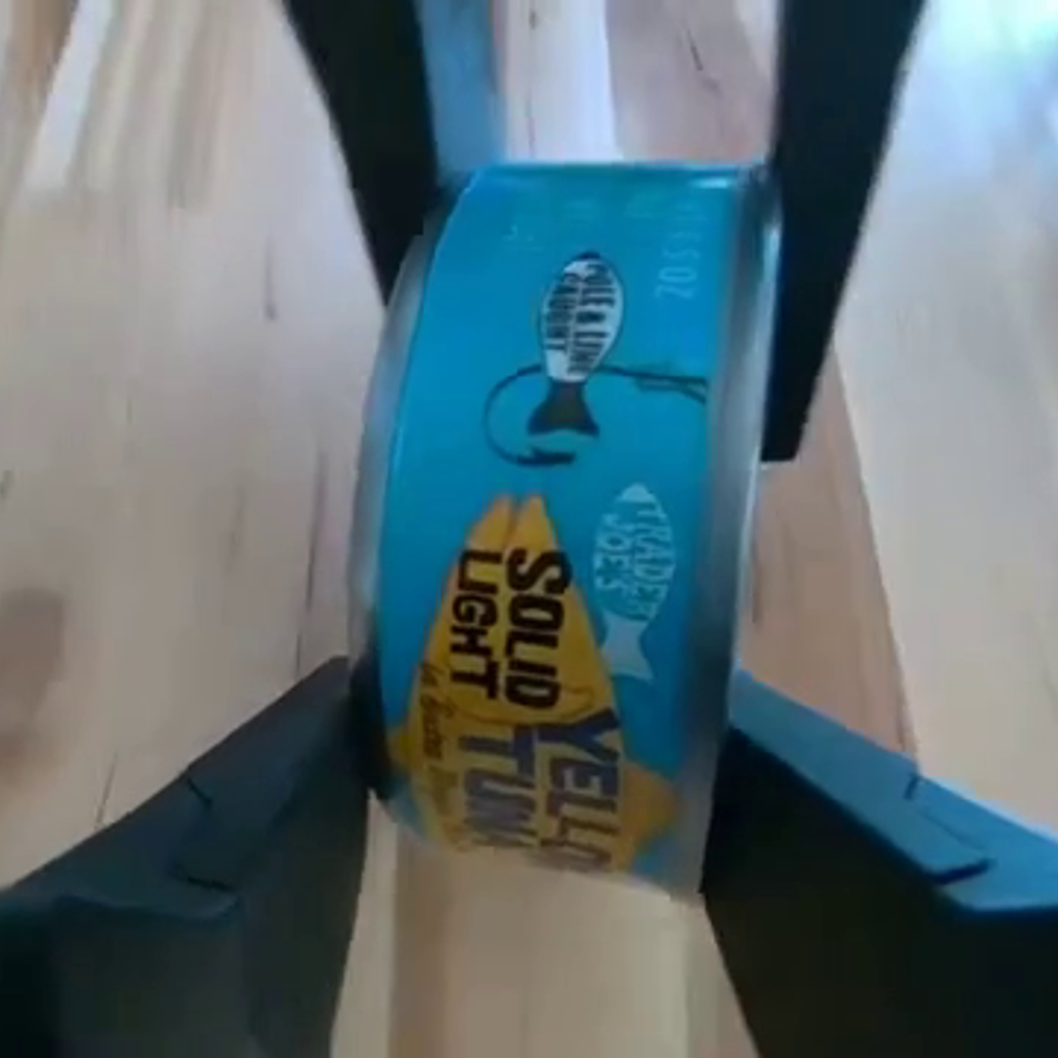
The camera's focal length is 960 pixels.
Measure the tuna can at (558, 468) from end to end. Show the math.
Physical size ≈ 6.7 cm
Edge pixels: (510, 849), (597, 167)
Size in the image = √((597 − 510)² + (849 − 167)²) = 688 px
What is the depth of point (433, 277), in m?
0.089
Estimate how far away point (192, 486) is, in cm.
17.5
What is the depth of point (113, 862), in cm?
6.1
